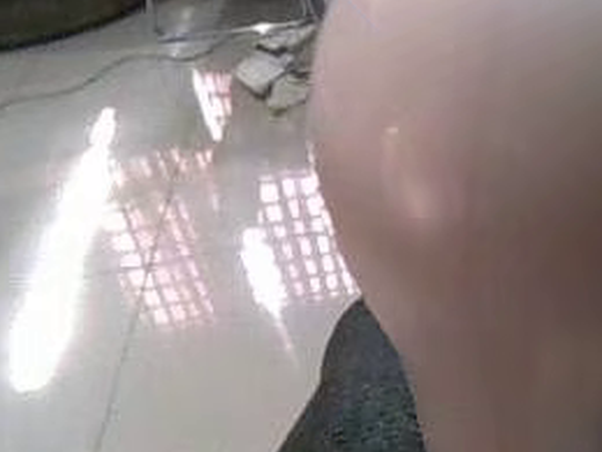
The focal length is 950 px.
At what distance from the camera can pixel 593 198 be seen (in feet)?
0.168

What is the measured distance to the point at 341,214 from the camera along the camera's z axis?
0.058 metres

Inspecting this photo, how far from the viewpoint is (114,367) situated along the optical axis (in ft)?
4.503

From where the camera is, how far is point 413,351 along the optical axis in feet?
0.183

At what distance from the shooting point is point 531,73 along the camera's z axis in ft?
0.167

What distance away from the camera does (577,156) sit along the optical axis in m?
0.051

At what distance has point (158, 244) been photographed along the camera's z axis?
163.2cm
